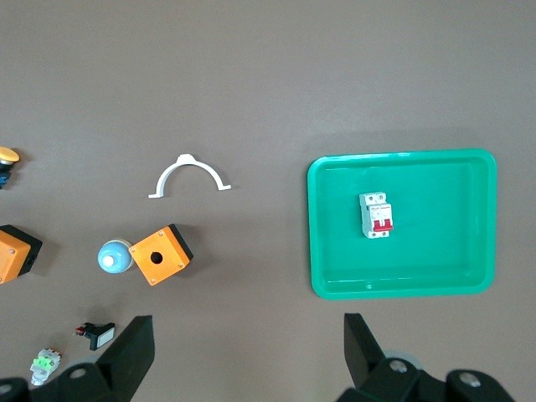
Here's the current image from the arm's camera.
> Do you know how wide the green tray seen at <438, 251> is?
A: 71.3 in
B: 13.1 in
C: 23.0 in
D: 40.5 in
B
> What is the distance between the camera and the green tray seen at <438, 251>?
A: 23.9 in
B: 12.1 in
A
